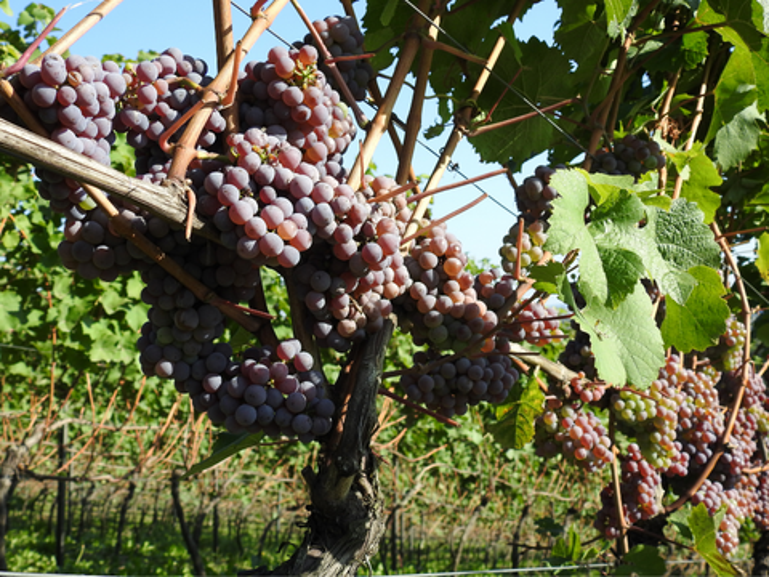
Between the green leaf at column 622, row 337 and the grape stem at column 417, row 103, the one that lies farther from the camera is the grape stem.
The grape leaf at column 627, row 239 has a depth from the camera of 24.7 inches.
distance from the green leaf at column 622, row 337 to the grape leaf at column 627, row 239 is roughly 2.8 inches
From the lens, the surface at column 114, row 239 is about 22.5 inches away.
